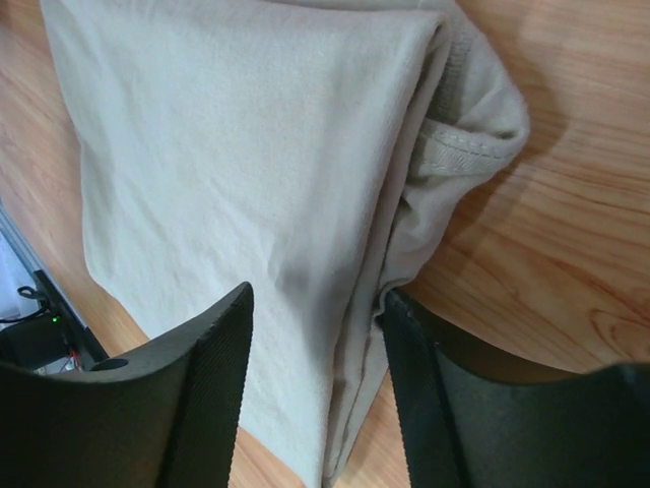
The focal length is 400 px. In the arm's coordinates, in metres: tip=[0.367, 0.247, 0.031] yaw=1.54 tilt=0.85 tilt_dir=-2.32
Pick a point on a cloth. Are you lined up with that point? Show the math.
Cloth: pixel (291, 149)
Where the gripper would land, going straight down: (317, 296)
Offset right in the image ≈ -0.003 m
Offset up in the image ≈ 0.054 m
Image right, in the arm's axes = (cos(yaw), sin(yaw)) = (cos(1.54), sin(1.54)) = (0.031, 1.000)
Image up, in the arm's axes = (-sin(yaw), cos(yaw)) = (-1.000, 0.031)
Move = offset right · image right + offset up · image up = -0.003 · (0.031, 1.000) + 0.054 · (-1.000, 0.031) = (-0.054, -0.001) m
Target = tip + move = (0.367, 0.247) + (-0.054, -0.001) = (0.313, 0.246) m
Length of the move = √((-0.054)² + (-0.001)²) = 0.054 m
Lined up (within 0.02 m)? 0.054 ≥ 0.02, so no
